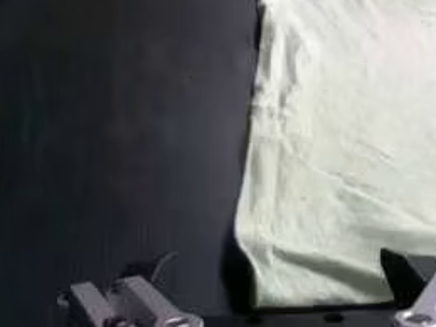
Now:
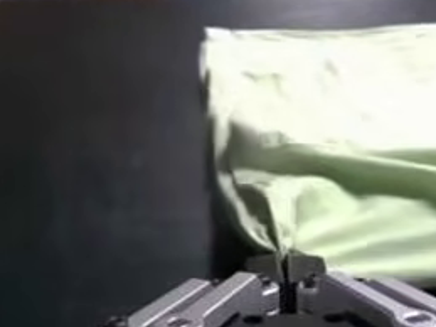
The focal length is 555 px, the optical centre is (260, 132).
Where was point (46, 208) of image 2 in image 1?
[107, 99]
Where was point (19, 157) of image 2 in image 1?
[83, 52]
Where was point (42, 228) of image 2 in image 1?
[104, 115]
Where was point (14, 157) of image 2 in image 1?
[78, 51]
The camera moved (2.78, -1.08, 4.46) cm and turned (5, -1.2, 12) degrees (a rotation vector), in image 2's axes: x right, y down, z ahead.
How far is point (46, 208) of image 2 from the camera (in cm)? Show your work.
Same point in image 1: (107, 99)
Lens distortion: small
With the camera's turn undone = (107, 99) rotated by (-5, 1.2, -12) degrees = (121, 178)
Disparity in x = 121 − 46 = 75 px
Pixels from centre = 121 − 260 = -139 px
Depth = (focal length × move right − pixels from centre × move ahead) ÷ disparity = (555 × 2.78 − (-139) × 4.46) ÷ 75 = (1542.9 − (-619.94)) ÷ 75 = 2162.84 ÷ 75 = 28.8 cm
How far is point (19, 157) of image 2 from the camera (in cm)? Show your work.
Same point in image 1: (83, 52)
Lens distortion: small
With the camera's turn undone = (83, 52) rotated by (-5, 1.2, -12) degrees = (89, 138)
Disparity in x = 89 − 19 = 70 px
Pixels from centre = 89 − 260 = -171 px
Depth = (focal length × move right − pixels from centre × move ahead) ÷ disparity = (555 × 2.78 − (-171) × 4.46) ÷ 70 = (1542.9 − (-762.66)) ÷ 70 = 2305.56 ÷ 70 = 32.9 cm
